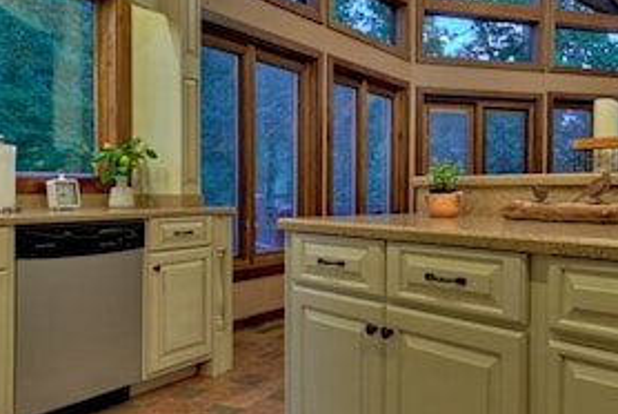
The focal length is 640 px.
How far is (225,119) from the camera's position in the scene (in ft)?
14.8

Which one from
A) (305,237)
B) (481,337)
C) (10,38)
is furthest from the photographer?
(10,38)

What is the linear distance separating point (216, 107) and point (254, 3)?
2.64ft

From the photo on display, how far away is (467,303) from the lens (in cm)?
153

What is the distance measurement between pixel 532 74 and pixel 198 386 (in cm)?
547

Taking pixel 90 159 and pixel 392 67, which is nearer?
pixel 90 159

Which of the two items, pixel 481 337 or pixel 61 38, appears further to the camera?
pixel 61 38

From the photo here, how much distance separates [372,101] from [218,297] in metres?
3.31

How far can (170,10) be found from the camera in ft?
11.3

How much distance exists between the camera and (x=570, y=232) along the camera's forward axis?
1.55 m

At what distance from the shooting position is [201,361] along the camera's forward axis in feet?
11.4

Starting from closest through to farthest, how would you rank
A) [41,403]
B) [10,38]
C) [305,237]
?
[305,237] → [41,403] → [10,38]

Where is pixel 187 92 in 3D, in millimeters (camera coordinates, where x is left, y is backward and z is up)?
(640, -3494, 617)

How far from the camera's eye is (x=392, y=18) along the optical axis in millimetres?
6563

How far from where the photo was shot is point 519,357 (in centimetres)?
141

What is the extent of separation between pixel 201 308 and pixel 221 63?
185 centimetres

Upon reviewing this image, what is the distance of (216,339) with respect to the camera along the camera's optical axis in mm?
3517

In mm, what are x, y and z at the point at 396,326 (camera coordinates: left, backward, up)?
(-243, -1725, -322)

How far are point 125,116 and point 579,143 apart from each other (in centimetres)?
237

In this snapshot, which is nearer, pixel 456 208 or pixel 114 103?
pixel 456 208

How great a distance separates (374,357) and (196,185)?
2.01 meters

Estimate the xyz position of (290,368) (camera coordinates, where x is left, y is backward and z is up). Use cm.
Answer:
(6, -213, -53)

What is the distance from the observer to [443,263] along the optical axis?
159cm
